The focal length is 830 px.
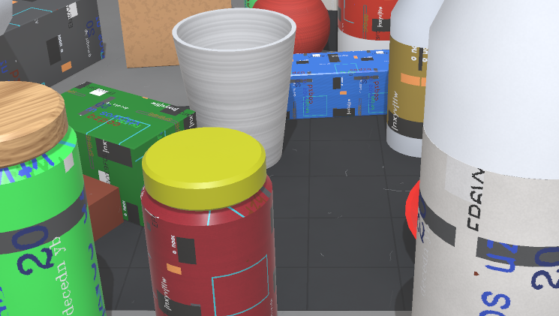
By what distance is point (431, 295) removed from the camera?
12.75 inches

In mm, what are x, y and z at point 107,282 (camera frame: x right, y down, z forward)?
(-99, 72, 477)

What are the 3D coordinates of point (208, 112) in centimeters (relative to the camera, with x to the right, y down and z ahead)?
(-4.7, -3.0, 55.6)

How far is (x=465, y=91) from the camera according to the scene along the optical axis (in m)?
0.273

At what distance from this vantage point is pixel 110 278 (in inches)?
18.89

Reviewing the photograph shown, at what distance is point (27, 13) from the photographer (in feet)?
2.307

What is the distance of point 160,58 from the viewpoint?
753 mm

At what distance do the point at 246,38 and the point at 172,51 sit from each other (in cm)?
16.7

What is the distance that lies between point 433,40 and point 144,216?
17.5 cm

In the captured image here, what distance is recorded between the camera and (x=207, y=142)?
1.319 ft

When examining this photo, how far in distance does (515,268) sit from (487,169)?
0.130ft

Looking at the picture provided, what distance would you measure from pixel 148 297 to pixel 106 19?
0.481 meters

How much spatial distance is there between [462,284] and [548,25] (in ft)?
0.338

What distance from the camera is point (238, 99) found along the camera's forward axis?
0.544 metres

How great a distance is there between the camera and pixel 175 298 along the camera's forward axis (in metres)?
0.400

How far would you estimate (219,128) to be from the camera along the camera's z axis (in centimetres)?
41.5

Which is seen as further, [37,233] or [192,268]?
[192,268]

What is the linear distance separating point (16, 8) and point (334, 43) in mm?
285

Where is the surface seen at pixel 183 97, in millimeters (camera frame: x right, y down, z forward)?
(-81, -50, 696)
